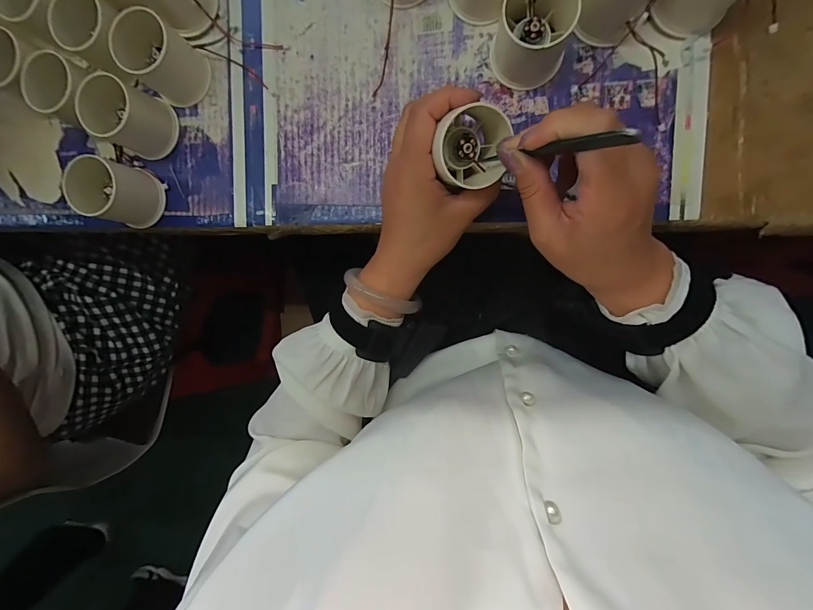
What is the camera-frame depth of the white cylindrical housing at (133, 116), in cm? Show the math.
Edge pixels: (75, 92), (177, 143)
True span parallel to the image plane ≈ 10.1 cm
Apparent span = √((177 - 75)² + (143 - 92)²) = 114 px
Focal length ≈ 350 px
Distance from the camera = focal length · true span / apparent span = 350 · 10.1 / 114 = 31.0 cm
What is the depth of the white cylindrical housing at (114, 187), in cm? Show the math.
Edge pixels: (62, 178), (166, 205)
True span parallel to the image plane ≈ 9.7 cm
Apparent span = √((166 - 62)² + (205 - 178)²) = 107 px
Distance from the camera = focal length · true span / apparent span = 350 · 9.7 / 107 = 31.7 cm
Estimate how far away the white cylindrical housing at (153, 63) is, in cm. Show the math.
Edge pixels: (113, 19), (204, 97)
True span parallel to the image plane ≈ 10.3 cm
Apparent span = √((204 - 113)² + (97 - 19)²) = 120 px
Distance from the camera = focal length · true span / apparent span = 350 · 10.3 / 120 = 30.0 cm
